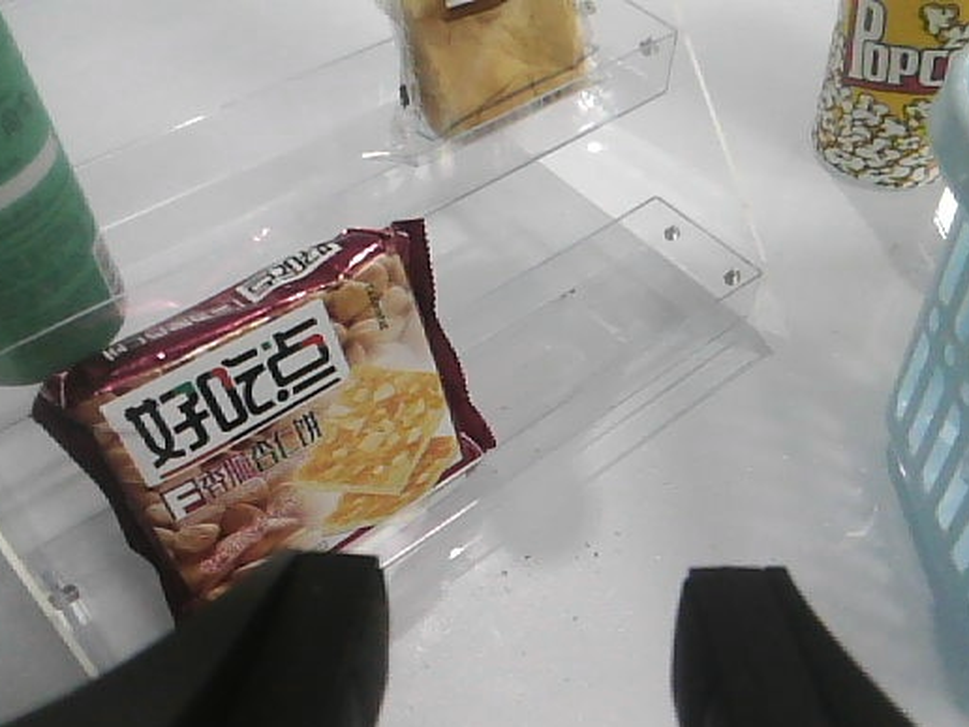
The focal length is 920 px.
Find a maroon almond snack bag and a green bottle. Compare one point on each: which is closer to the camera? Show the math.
Maroon almond snack bag: at (282, 414), depth ≈ 33.1 cm
Green bottle: at (30, 282), depth ≈ 29.7 cm
Comparison: 29.7 < 33.1
Answer: green bottle
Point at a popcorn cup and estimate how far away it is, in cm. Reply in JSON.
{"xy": [891, 46], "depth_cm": 49.3}
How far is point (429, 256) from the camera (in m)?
0.352
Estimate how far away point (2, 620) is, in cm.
38.1
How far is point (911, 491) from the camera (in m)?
0.411
